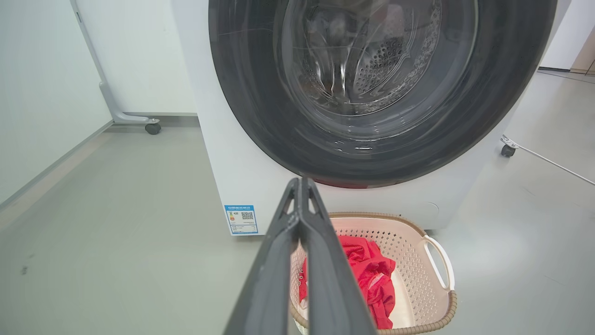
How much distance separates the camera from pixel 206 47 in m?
0.317

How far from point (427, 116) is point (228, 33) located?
1.164 feet

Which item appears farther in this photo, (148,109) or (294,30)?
(148,109)

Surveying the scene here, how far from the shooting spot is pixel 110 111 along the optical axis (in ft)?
3.063

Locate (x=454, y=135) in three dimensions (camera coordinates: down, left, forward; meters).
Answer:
(-0.078, -0.285, 0.403)

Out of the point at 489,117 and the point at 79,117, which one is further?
the point at 79,117

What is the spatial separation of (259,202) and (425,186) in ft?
1.272

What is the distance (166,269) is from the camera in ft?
1.808

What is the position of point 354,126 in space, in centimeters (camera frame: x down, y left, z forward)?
(-9.7, -10.7, 42.2)

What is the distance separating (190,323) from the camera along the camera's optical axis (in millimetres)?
464

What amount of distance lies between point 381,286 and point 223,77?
431 millimetres

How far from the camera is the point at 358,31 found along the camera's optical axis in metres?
0.343

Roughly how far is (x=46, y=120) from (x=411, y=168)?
1.017 meters

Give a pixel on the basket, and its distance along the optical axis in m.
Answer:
[408, 260], 0.507 m

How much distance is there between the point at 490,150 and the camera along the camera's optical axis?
1.536 feet

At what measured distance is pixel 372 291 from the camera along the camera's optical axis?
0.401m

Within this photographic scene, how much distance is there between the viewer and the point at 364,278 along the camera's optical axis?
1.386 ft

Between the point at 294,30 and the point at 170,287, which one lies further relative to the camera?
the point at 170,287
